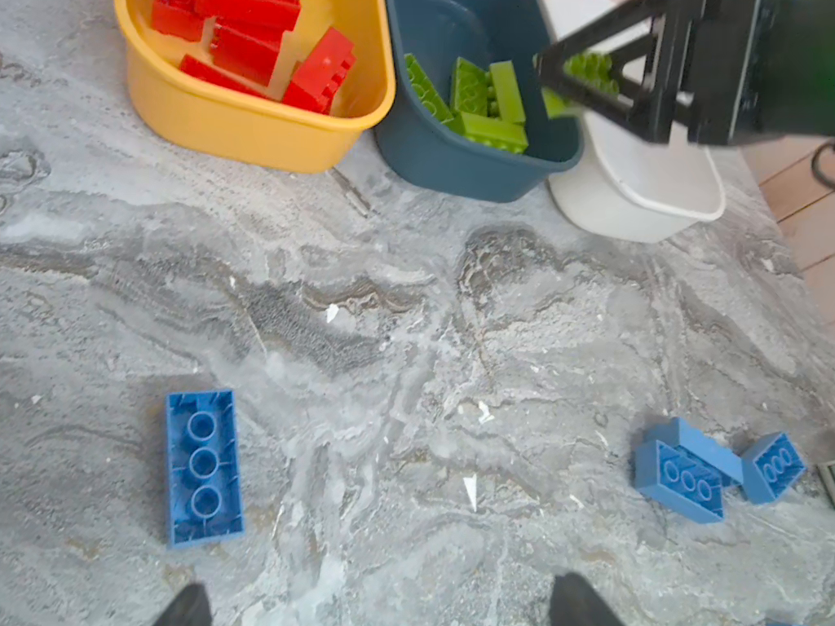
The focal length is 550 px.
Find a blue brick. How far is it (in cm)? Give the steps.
Position in the image: (204, 446)
Endpoints: (168, 470), (238, 465)
Size in the image = √((238 − 168)² + (470 − 465)²) = 70 px
Real size ≈ 3.1 cm
Depth = focal length × real size / size in the image = 550 × 3.1 / 70 = 24.4 cm
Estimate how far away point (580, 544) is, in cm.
35.0
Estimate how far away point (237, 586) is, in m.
0.256
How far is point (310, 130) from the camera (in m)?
0.318
